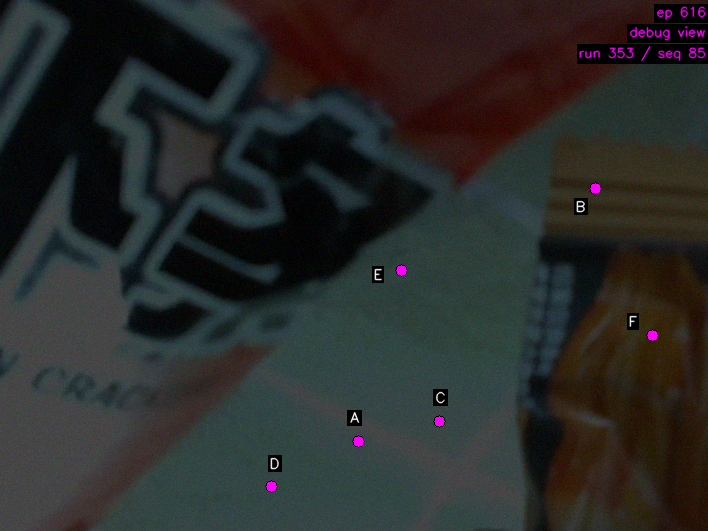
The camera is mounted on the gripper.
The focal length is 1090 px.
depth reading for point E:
16.1 centimeters.
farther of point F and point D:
Point D.
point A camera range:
17.0 centimeters.
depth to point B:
10.8 centimeters.
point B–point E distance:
5.6 centimeters.
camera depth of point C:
16.9 centimeters.
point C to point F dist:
6.9 centimeters.
